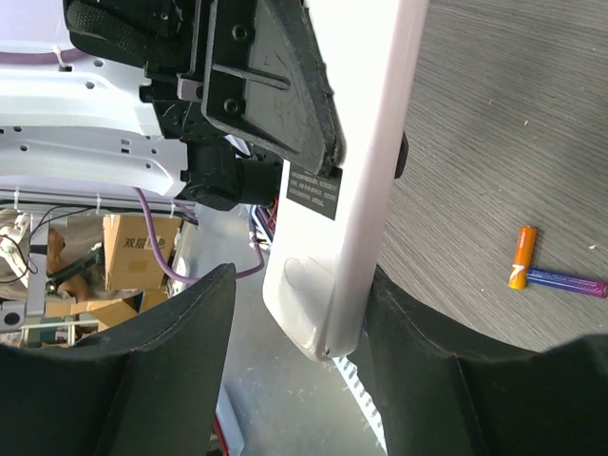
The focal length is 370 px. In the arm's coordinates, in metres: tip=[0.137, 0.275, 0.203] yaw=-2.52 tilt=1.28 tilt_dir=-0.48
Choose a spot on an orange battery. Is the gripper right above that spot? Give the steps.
Orange battery: pixel (524, 249)
Where the gripper would land: (298, 272)
Offset right in the picture ~ 0.003 m
Offset up in the picture ~ 0.018 m
Picture right, in the arm's axes = (cos(yaw), sin(yaw)) = (cos(-2.52), sin(-2.52)) = (-0.813, -0.582)
Picture up, in the arm's axes = (-sin(yaw), cos(yaw)) = (0.582, -0.813)
Move = offset right * picture right + offset up * picture up = 0.003 * (-0.813, -0.582) + 0.018 * (0.582, -0.813) = (0.008, -0.016) m
New position = tip + move = (0.137, 0.275) + (0.008, -0.016) = (0.145, 0.259) m
Length of the move = sqrt(0.008**2 + (-0.016)**2) = 0.018 m
Lined up (within 0.02 m)? 0.018 < 0.02, so yes
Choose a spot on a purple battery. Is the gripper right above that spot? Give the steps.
Purple battery: pixel (590, 287)
Where the gripper would land: (298, 272)
Offset right in the picture ~ 0.038 m
Offset up in the picture ~ -0.006 m
Picture right, in the arm's axes = (cos(yaw), sin(yaw)) = (cos(-2.52), sin(-2.52)) = (-0.813, -0.582)
Picture up, in the arm's axes = (-sin(yaw), cos(yaw)) = (0.582, -0.813)
Move = offset right * picture right + offset up * picture up = 0.038 * (-0.813, -0.582) + (-0.006) * (0.582, -0.813) = (-0.034, -0.017) m
New position = tip + move = (0.137, 0.275) + (-0.034, -0.017) = (0.103, 0.258) m
Length of the move = sqrt((-0.034)**2 + (-0.017)**2) = 0.038 m
Lined up (within 0.02 m)? 0.038 >= 0.02, so no
